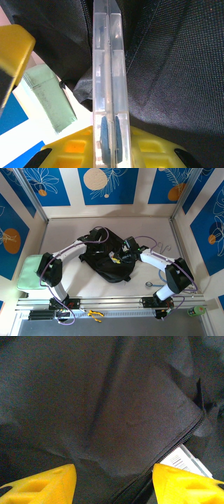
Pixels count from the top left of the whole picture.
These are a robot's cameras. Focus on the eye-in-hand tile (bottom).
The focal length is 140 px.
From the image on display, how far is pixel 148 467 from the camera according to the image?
127mm

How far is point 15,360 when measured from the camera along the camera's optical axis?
8.4cm

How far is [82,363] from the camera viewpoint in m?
0.098

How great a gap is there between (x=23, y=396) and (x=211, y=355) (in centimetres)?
17.9

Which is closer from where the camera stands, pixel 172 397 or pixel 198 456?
pixel 172 397

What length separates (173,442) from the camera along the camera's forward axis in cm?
12.3

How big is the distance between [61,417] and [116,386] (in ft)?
0.162

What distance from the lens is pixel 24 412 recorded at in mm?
94

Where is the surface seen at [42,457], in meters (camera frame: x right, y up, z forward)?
(-0.055, -0.030, 0.108)

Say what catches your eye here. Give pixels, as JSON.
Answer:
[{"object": "zip", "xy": [175, 446]}]

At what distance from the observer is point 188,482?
71 mm

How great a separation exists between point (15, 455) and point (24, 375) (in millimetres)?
60

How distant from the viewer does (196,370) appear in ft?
0.471

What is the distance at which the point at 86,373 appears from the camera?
10.0 cm

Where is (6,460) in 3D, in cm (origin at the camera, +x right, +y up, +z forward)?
(-7.9, -3.0, 10.2)

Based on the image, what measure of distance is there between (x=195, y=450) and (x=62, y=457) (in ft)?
0.448

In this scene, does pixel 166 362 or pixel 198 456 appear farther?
pixel 198 456
